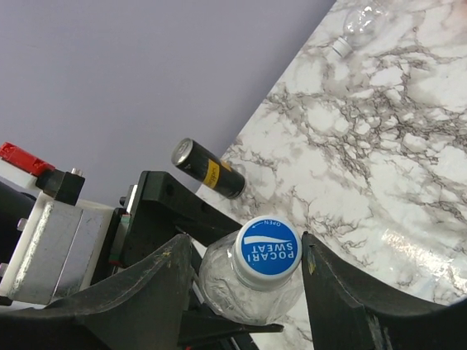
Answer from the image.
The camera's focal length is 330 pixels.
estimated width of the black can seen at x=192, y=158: 52 mm
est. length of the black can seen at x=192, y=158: 150 mm
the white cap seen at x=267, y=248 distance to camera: 143 mm
